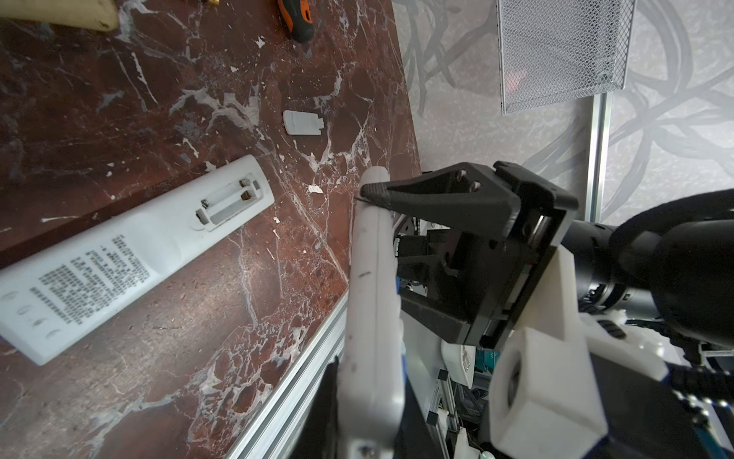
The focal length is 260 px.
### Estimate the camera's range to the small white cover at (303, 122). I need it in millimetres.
321 millimetres

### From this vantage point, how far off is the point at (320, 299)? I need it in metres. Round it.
0.35 metres

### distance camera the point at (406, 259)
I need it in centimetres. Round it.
19 centimetres

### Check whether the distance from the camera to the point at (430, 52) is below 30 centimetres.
No

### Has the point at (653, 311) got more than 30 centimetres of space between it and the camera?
No

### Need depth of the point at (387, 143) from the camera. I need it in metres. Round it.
0.52 metres

